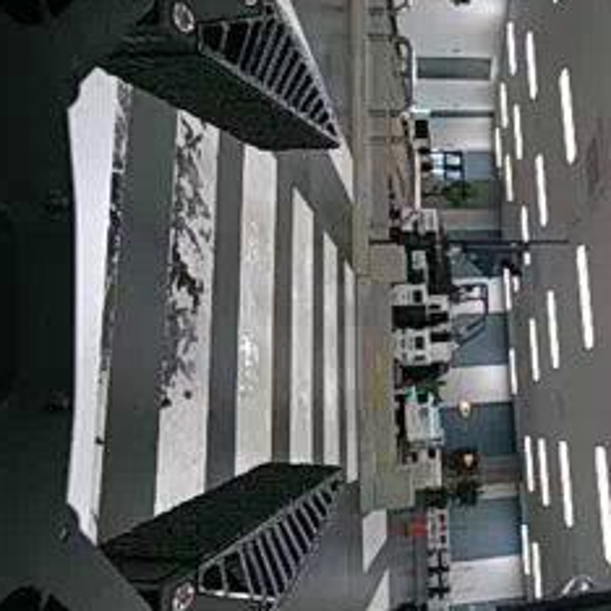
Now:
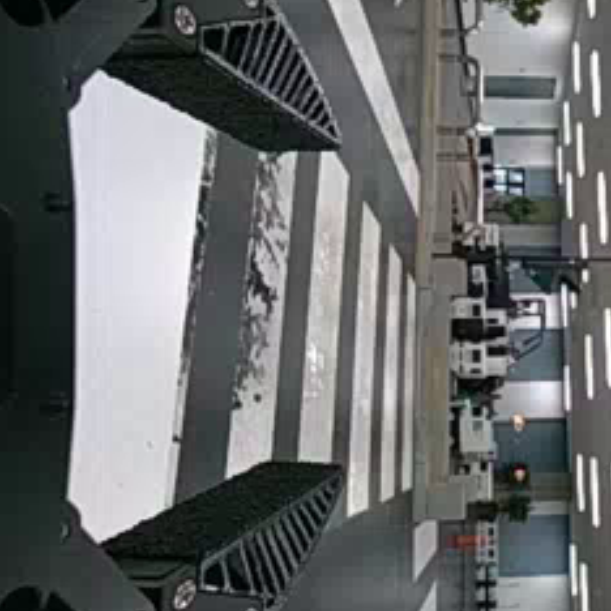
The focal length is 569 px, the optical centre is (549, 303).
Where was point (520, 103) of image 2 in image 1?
[456, 84]
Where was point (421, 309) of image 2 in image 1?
[360, 297]
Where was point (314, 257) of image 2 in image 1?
[243, 246]
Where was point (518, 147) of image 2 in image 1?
[455, 129]
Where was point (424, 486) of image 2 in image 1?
[370, 476]
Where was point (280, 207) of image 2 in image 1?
[203, 195]
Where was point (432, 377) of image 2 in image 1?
[374, 366]
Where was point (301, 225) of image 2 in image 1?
[227, 214]
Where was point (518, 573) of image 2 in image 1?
[470, 556]
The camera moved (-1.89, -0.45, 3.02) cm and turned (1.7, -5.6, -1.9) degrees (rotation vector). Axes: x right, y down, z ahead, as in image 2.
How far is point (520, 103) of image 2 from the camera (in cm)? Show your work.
Same point in image 1: (456, 84)
Lens distortion: small
Corrected for the turn = (456, 84) rotated by (-1.7, 5.6, 1.9) degrees = (520, 103)
Parallax in x = 520 - 520 = 0 px, too small to triangulate
Estimated depth ≈ 1283.9 cm
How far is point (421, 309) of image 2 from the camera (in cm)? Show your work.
Same point in image 1: (360, 297)
Lens distortion: small
Corrected for the turn = (360, 297) rotated by (-1.7, 5.6, 1.9) degrees = (420, 309)
Parallax in x = 420 - 421 = -1 px, too small to triangulate
Estimated depth ≈ 668.0 cm
